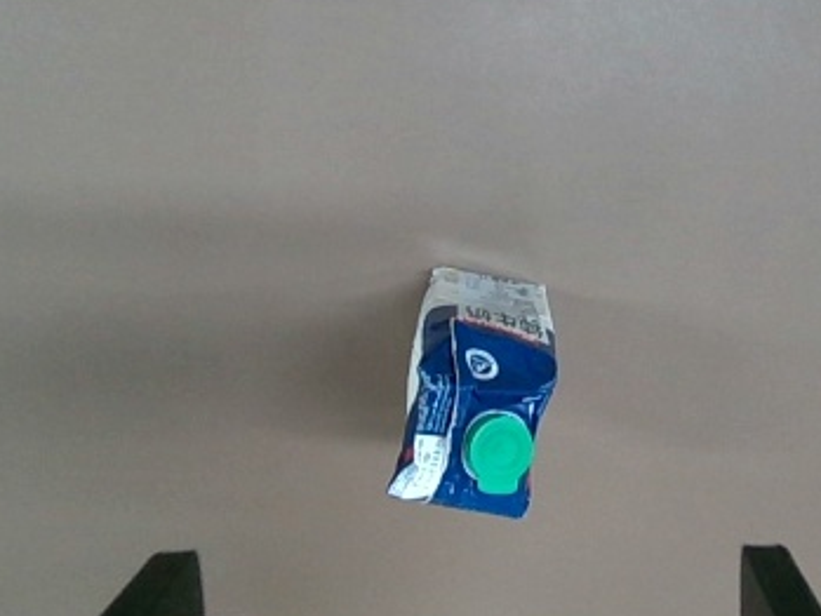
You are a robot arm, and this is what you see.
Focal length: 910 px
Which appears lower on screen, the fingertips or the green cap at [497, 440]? the fingertips
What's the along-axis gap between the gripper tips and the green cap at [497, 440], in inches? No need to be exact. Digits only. 10
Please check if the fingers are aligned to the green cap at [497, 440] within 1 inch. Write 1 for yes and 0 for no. 0
